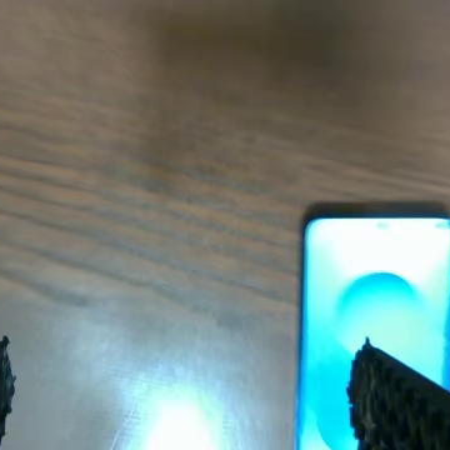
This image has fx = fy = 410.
left or right from the gripper to the phone at (384, 249): right
the phone at (384, 249) forward distance from tips along the tool axis (metres): 0.099
